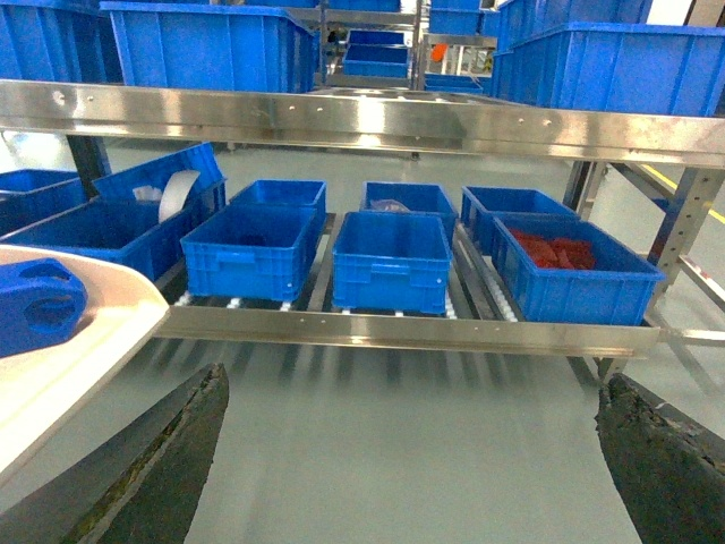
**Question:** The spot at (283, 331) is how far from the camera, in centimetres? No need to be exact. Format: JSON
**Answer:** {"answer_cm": 122}

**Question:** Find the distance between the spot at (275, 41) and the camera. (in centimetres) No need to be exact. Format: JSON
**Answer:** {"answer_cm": 88}

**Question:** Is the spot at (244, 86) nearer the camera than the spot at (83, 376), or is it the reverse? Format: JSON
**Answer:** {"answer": "spot at (83, 376)"}

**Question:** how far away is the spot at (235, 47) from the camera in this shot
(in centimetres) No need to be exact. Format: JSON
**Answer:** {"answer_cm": 88}

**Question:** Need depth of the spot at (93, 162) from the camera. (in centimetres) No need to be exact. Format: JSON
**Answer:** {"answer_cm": 178}

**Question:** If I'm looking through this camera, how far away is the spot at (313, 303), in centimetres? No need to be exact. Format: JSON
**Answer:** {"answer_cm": 125}

